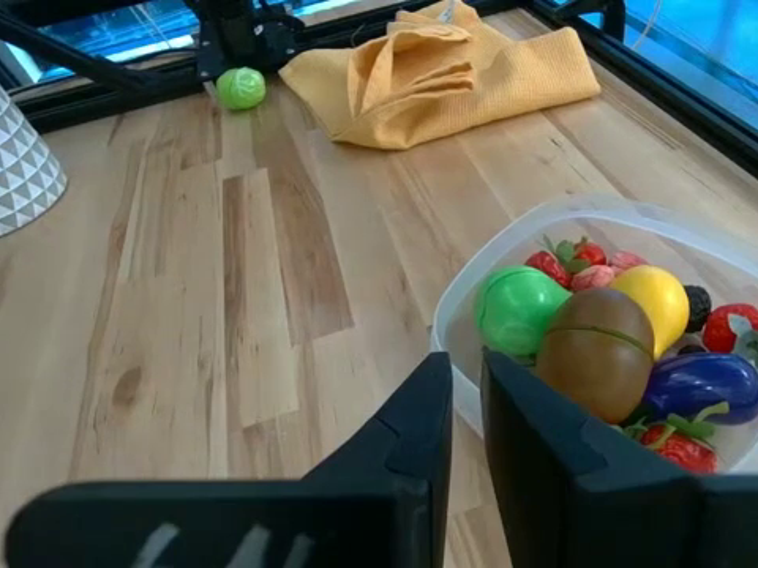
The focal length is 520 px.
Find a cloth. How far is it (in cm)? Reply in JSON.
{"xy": [442, 78], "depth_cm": 46.2}
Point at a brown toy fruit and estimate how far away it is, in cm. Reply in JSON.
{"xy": [594, 357], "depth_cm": 22.5}
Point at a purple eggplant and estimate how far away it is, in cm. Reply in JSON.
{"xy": [700, 379], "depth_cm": 24.2}
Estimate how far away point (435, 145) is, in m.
0.48
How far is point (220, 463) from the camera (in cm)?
29.0
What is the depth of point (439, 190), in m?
0.43
